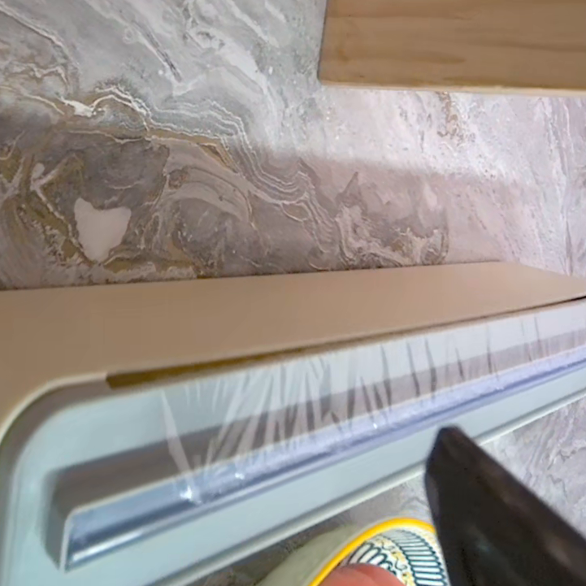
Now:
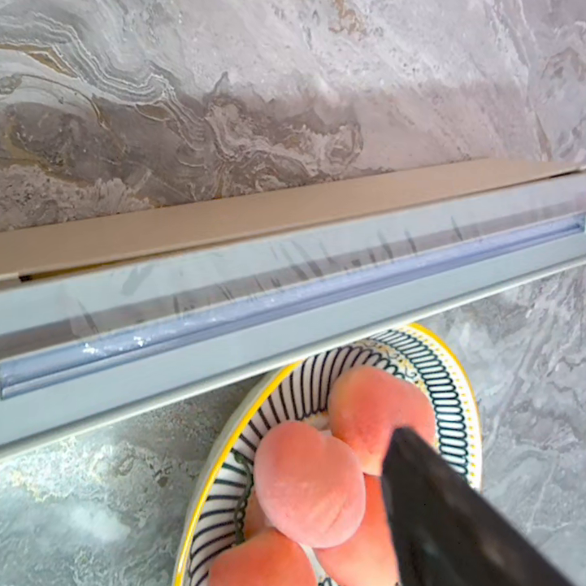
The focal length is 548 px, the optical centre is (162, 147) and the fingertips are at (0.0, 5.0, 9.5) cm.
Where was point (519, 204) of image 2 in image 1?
[566, 323]
